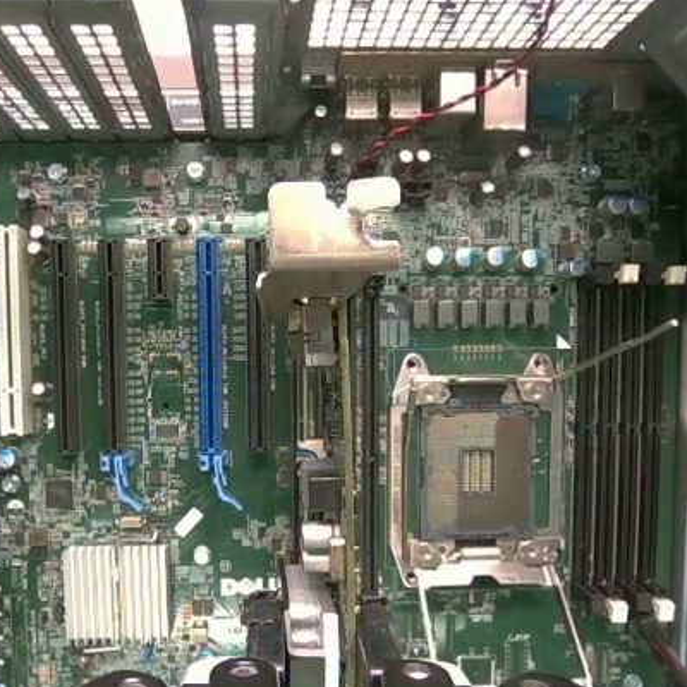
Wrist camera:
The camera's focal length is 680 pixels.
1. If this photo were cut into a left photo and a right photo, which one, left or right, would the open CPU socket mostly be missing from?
left
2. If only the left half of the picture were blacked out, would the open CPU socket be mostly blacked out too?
no
